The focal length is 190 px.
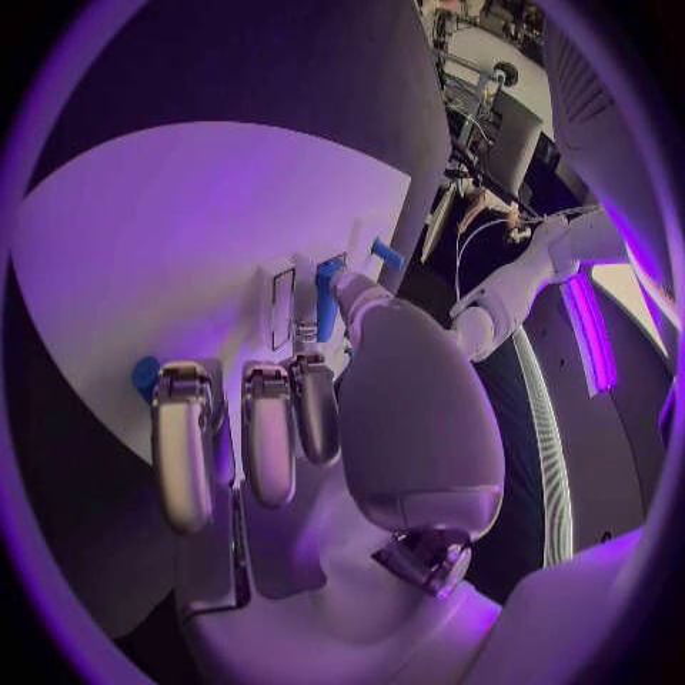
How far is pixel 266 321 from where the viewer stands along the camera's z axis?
0.133m

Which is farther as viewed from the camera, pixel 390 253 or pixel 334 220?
pixel 390 253

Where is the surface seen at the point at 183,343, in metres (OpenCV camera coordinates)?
(-0.082, 0.001, 0.083)

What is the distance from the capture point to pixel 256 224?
91mm

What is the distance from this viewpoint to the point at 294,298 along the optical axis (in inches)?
5.30

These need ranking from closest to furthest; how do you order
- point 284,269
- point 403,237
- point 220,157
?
point 220,157
point 284,269
point 403,237

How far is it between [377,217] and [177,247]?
211mm

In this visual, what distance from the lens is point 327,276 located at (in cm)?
12.9

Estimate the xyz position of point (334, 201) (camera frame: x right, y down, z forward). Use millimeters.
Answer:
(-2, -88, 136)

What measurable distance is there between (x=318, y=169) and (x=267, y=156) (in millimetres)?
42

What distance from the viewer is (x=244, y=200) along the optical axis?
0.078m

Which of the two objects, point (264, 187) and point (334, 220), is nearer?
point (264, 187)

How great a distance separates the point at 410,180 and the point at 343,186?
19.8 cm

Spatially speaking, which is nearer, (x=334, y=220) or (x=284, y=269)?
(x=284, y=269)

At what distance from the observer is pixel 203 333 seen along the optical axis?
0.092 meters

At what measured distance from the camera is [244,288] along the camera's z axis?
0.106 metres

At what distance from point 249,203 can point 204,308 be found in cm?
5.0

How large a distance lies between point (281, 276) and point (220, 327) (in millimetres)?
45

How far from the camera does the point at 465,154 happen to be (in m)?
0.515

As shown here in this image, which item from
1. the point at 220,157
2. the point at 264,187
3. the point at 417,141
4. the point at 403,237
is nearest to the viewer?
the point at 220,157

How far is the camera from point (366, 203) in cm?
17.6

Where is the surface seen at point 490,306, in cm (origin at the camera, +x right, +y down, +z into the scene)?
(30.8, -5.8, 31.2)
